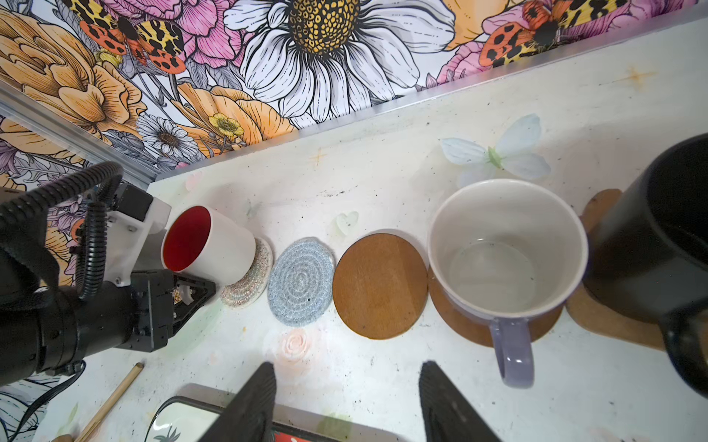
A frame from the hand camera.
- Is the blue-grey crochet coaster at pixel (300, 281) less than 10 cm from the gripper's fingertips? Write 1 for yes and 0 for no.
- 0
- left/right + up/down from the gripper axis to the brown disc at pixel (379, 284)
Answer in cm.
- 3.8 cm to the right, 8.2 cm down
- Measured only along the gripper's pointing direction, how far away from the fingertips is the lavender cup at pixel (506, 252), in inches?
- roughly 5.2 in
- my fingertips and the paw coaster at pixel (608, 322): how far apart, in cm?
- roughly 22.5 cm
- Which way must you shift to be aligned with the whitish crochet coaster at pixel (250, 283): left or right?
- left
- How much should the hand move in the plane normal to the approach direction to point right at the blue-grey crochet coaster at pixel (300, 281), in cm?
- 5.7 cm to the left, 11.0 cm down
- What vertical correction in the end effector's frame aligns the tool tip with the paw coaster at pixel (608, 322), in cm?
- 5.5 cm down
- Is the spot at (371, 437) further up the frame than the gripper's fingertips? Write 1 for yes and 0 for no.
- 0
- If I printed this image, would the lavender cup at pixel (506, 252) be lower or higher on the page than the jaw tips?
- higher
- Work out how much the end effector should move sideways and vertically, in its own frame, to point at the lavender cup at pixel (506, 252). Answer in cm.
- 14.9 cm to the right, 3.0 cm down
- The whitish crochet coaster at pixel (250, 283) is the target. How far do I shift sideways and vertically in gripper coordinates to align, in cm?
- 13.5 cm to the left, 13.3 cm down
